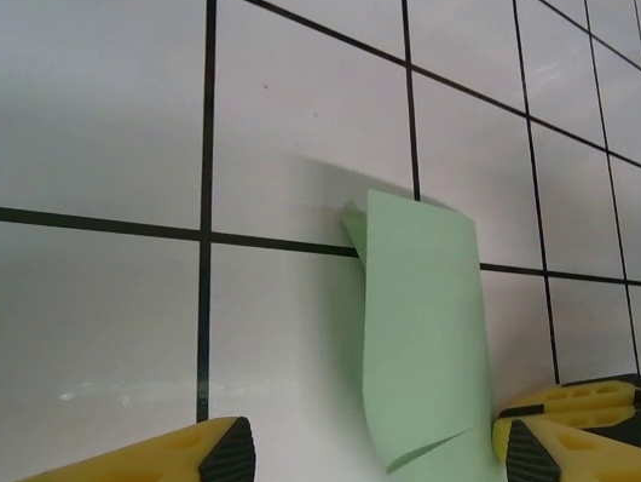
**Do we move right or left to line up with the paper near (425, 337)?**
right

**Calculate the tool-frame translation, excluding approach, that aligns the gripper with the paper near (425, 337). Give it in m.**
right 0.021 meters, down 0.051 meters

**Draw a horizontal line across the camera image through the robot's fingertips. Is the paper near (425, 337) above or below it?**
above

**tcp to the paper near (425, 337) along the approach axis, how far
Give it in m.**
0.108 meters

